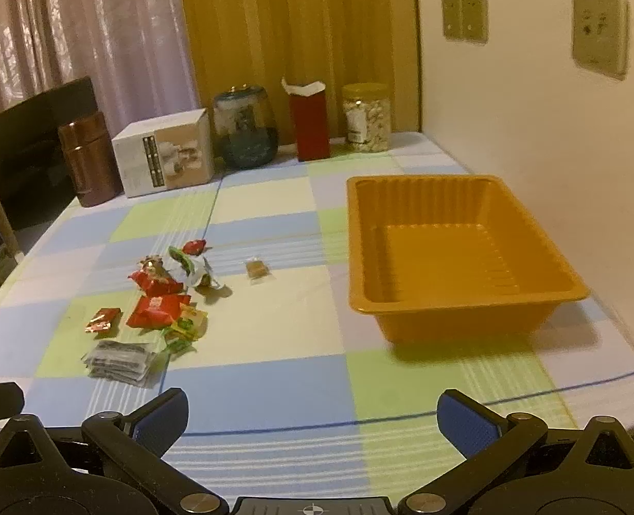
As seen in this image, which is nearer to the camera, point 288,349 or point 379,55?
point 288,349

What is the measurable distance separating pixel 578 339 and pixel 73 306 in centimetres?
59.7

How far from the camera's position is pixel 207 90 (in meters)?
0.775

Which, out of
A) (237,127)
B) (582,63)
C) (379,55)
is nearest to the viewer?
(582,63)

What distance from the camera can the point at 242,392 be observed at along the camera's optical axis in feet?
1.015

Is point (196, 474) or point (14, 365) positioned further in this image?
point (14, 365)

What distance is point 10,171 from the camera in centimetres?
84.5

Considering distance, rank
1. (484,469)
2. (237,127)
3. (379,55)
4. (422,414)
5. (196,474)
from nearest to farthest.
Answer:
(484,469), (196,474), (422,414), (237,127), (379,55)

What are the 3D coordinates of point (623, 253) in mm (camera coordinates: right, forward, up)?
(314, 304, 15)

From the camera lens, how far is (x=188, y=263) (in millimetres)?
442

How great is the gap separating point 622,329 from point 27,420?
46.0 cm

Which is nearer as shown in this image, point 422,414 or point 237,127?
point 422,414

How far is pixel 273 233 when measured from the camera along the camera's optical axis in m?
0.535

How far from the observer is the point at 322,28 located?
0.731 meters

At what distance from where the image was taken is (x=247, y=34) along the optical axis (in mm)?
720

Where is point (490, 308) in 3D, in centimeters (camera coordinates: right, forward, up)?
(13.6, 27.8, -3.8)

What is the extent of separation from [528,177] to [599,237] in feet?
0.525

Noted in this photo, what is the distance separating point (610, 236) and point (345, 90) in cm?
57.2

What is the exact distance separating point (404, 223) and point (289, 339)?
0.799 ft

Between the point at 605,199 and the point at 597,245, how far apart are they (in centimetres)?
5.4

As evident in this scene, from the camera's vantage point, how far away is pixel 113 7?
4.076ft

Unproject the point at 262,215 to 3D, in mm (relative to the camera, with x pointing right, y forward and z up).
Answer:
(-84, 589, 66)

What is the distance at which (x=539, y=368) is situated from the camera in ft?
0.956
